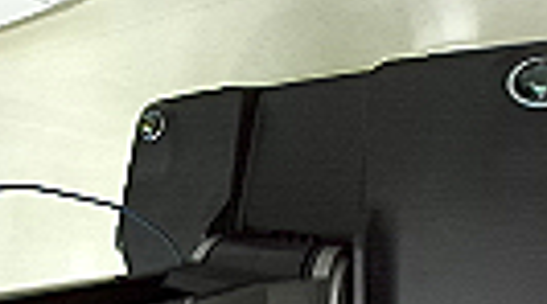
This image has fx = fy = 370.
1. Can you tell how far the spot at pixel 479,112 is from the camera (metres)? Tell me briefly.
The depth is 0.421 meters.
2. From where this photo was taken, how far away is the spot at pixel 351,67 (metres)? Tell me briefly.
The camera is 0.797 meters from the spot at pixel 351,67.
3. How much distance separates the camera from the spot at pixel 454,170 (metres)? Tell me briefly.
Estimated at 0.417 meters.
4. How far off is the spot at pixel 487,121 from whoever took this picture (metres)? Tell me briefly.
The camera is 0.416 meters from the spot at pixel 487,121.
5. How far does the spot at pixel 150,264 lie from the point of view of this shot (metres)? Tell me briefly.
Close to 0.580 meters.
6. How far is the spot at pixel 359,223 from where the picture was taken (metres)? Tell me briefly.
About 0.433 meters.
